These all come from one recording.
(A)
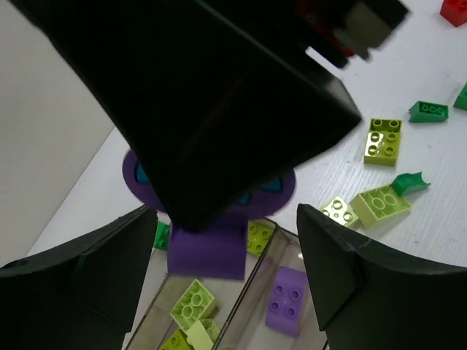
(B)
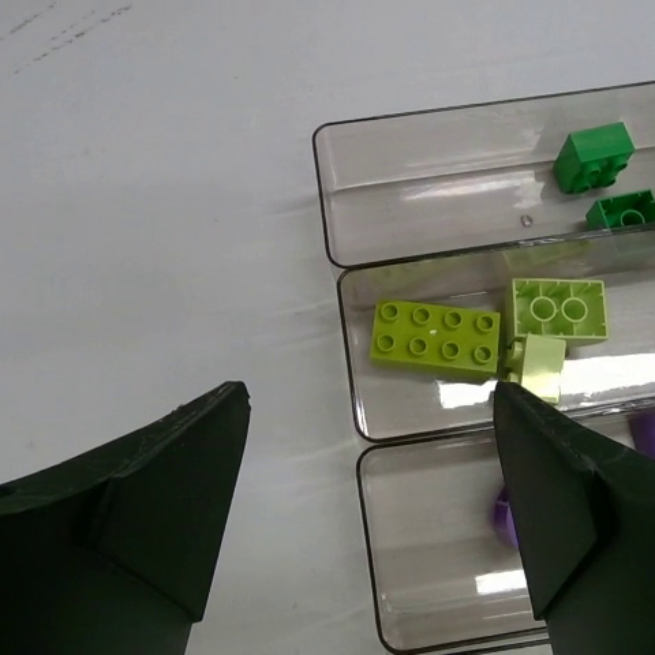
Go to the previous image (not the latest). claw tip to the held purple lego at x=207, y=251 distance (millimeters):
45
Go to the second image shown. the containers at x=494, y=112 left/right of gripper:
right
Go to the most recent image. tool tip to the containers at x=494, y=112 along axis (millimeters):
174
